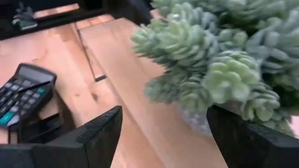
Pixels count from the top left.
> What's the depth to the calculator at <18, 94> in inches?
13.4
> Estimate the distance between the camera and point <108, 89>. I need it in inches.
15.2
> does point <63, 30> sit further than 50 inches away from the lens
Write 1 for yes and 0 for no.
0
> How far is point <24, 115> from me, looking through this camera in inches?
12.2
> I need to know if point <218, 115> is closer than 1.6 inches to the camera. Write 1 for yes and 0 for no.
0
